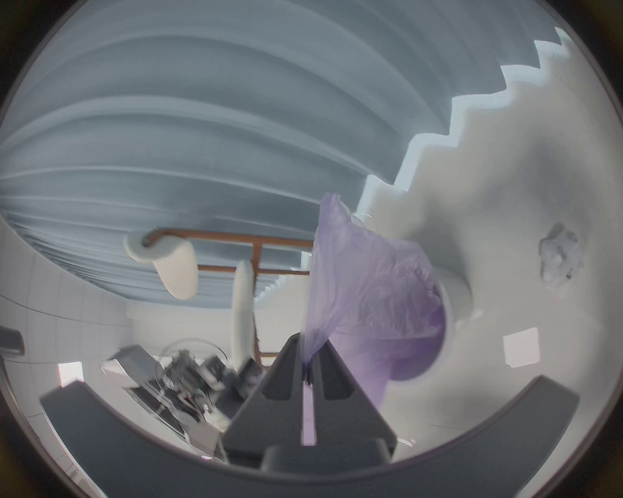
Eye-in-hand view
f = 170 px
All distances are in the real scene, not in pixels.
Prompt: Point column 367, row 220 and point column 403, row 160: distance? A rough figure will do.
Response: 25 cm

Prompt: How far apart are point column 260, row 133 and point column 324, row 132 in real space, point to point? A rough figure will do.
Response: 19 cm

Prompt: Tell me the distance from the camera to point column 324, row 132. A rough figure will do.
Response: 34 cm

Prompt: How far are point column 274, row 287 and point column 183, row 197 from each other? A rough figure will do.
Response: 129 cm

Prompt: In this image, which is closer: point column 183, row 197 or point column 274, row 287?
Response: point column 183, row 197

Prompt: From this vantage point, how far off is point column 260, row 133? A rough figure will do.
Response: 40 cm

